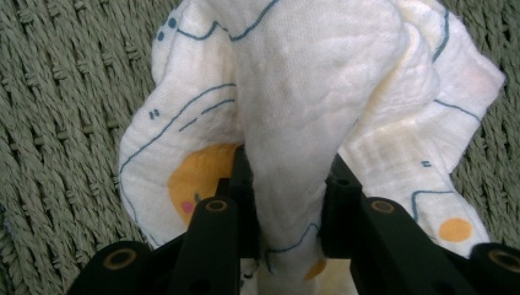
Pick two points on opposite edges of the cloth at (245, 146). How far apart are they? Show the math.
True size ≈ 11.9 cm
Opposite edges: (122, 146), (465, 146)
Size in the image = 465 - 122 = 343 px
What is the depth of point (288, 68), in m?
0.07
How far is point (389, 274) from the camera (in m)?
0.05
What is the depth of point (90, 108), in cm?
11.1
